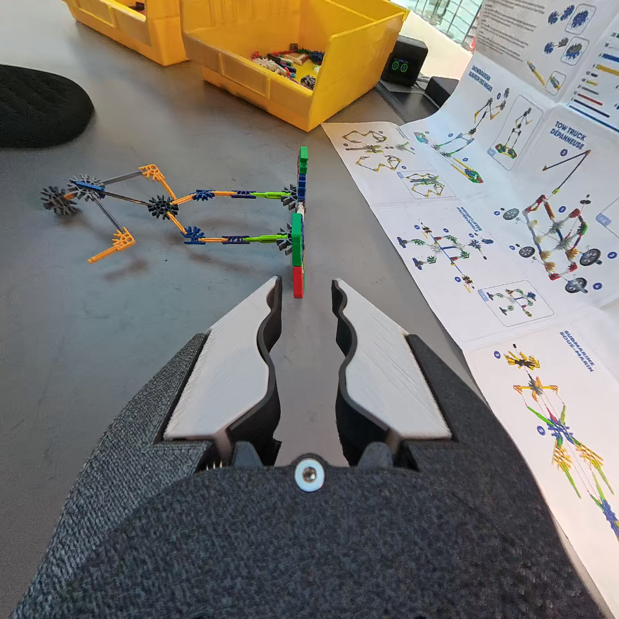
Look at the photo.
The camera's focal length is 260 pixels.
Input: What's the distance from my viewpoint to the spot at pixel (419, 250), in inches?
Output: Approx. 11.2 in
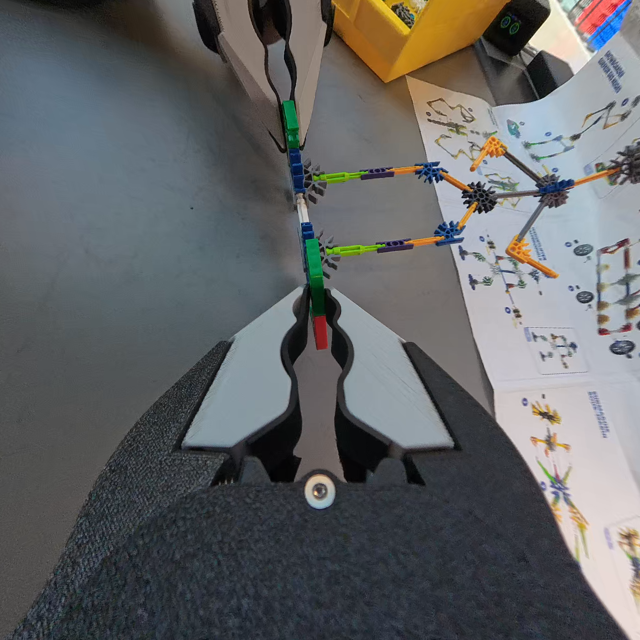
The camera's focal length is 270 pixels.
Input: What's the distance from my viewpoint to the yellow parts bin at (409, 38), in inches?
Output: Approx. 10.1 in
